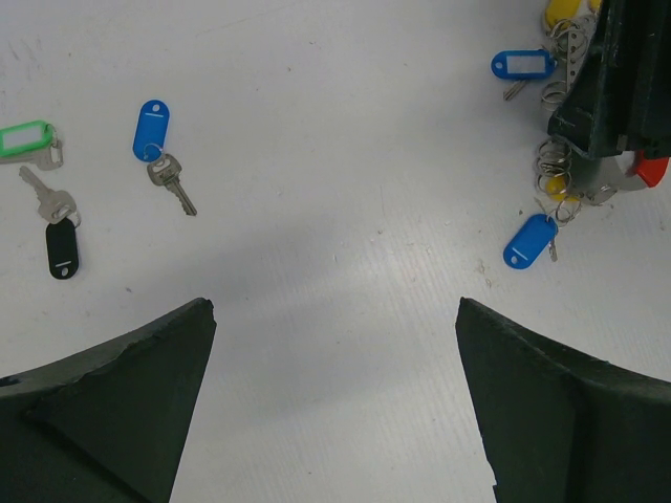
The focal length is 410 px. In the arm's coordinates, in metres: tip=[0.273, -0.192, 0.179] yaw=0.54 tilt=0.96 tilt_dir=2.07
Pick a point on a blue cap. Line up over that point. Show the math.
Blue cap: pixel (158, 147)
Spot straight below the gripper: (328, 297)
Gap right in the picture: about -0.130 m
Gap up in the picture: about 0.113 m
Picture right, in the arm's axes = (cos(yaw), sin(yaw)) = (cos(0.54), sin(0.54)) = (0.858, 0.514)
Picture up, in the arm's axes = (-sin(yaw), cos(yaw)) = (-0.514, 0.858)
Move = gap right * picture right + gap up * picture up = -0.130 * (0.858, 0.514) + 0.113 * (-0.514, 0.858) = (-0.170, 0.030) m
Target = tip + move = (0.273, -0.192) + (-0.170, 0.030) = (0.103, -0.162) m
Length of the move = sqrt((-0.170)^2 + 0.030^2) = 0.173 m
Lined up already (within 0.02 m)? 0.173 >= 0.02, so no
